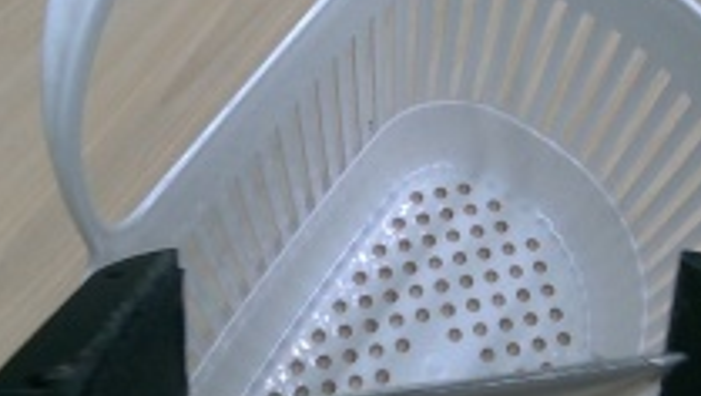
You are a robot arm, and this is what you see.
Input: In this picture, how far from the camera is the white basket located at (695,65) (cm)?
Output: 16.8 cm.
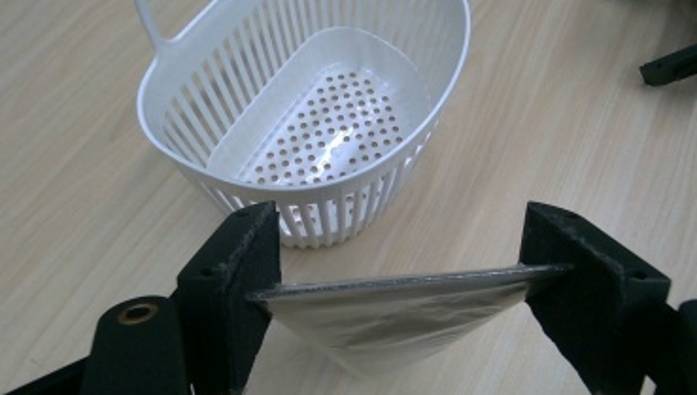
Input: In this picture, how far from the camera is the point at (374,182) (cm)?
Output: 17.4 cm.
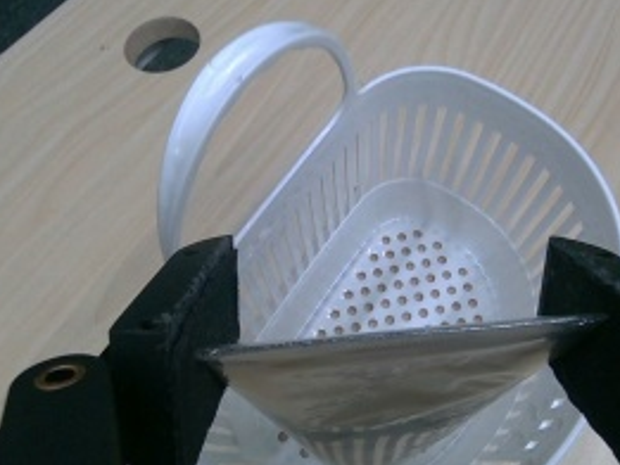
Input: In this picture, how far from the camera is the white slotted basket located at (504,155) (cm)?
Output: 20.3 cm.
